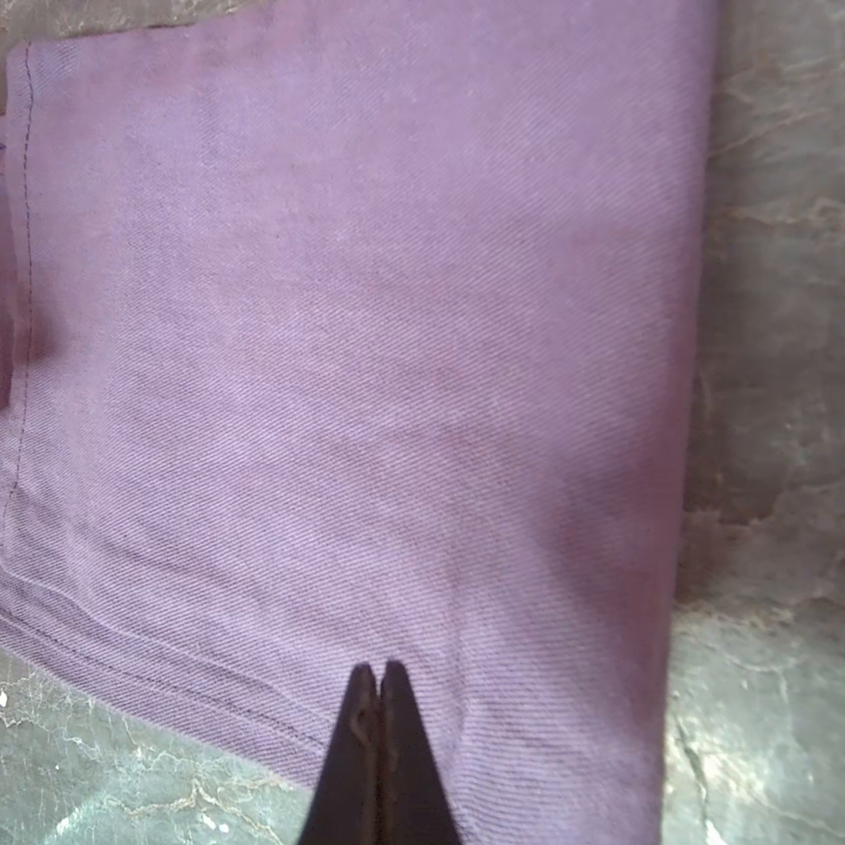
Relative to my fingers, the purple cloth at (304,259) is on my left.
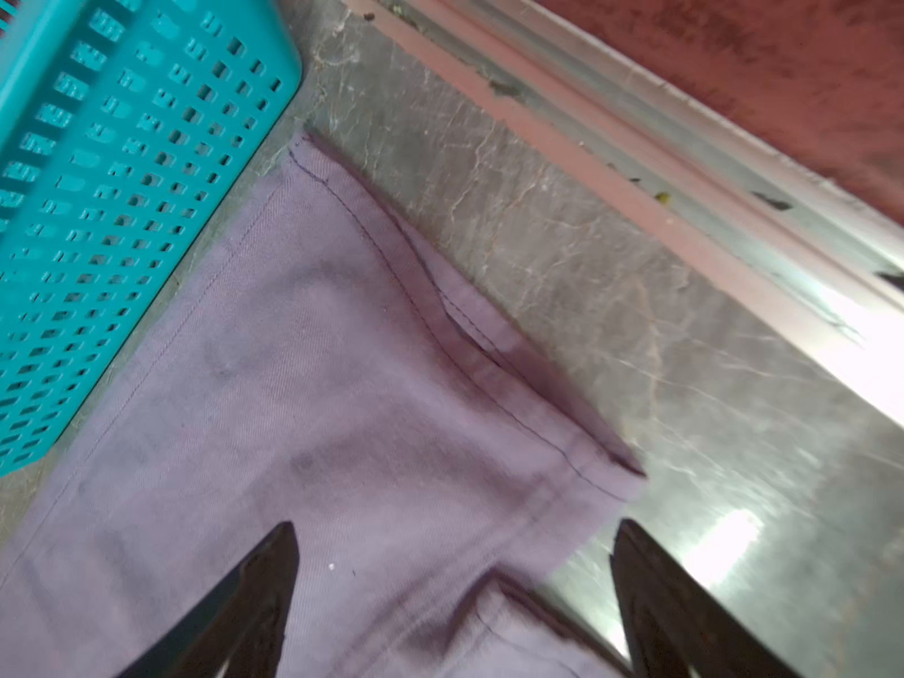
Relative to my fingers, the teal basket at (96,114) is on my left.
